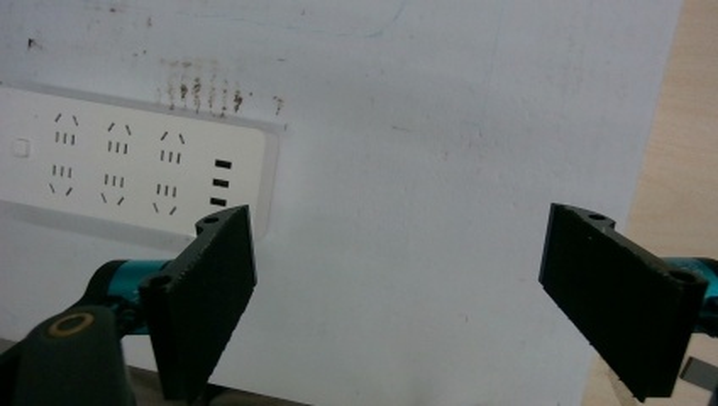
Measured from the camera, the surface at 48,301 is 31.6 centimetres away.
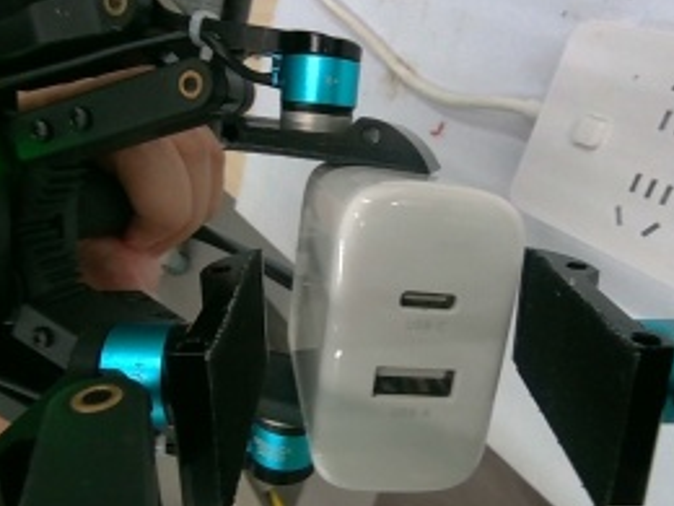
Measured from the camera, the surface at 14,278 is 13.4 centimetres away.
